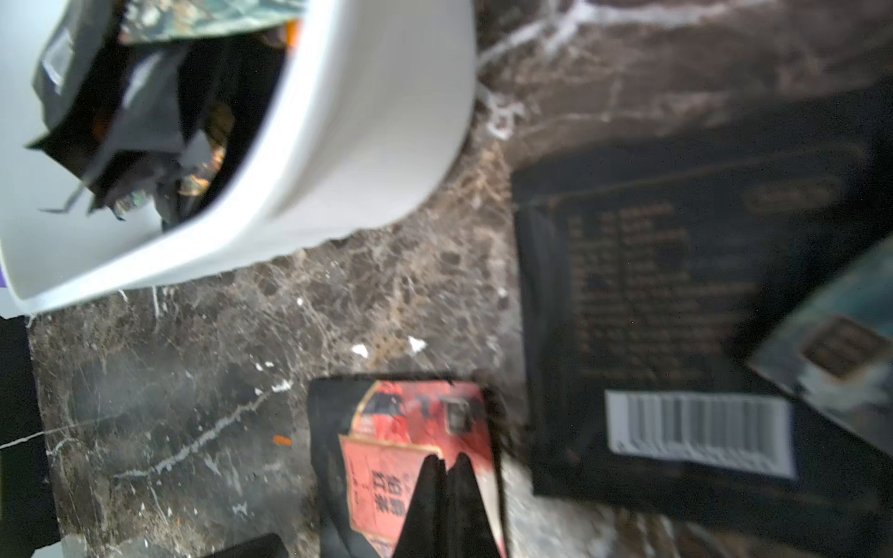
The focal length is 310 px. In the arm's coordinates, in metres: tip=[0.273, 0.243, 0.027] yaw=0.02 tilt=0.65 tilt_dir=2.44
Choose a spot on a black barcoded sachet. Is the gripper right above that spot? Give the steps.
Black barcoded sachet: pixel (677, 338)
Spot straight below the gripper: (462, 445)
Error right in the image ~ 0.057 m
Error up in the image ~ 0.040 m
Image right, in the arm's axes = (cos(yaw), sin(yaw)) = (cos(0.02), sin(0.02)) = (1.000, 0.020)
Image up, in the arm's axes = (-sin(yaw), cos(yaw)) = (-0.020, 1.000)
Move = error right * image right + error up * image up = 0.057 * (1.000, 0.020) + 0.040 * (-0.020, 1.000) = (0.056, 0.041) m
New position = tip + move = (0.273, 0.243) + (0.056, 0.041) = (0.329, 0.284) m
Length of the move = sqrt(0.056**2 + 0.041**2) = 0.069 m
Lined up (within 0.02 m)? 0.069 >= 0.02, so no
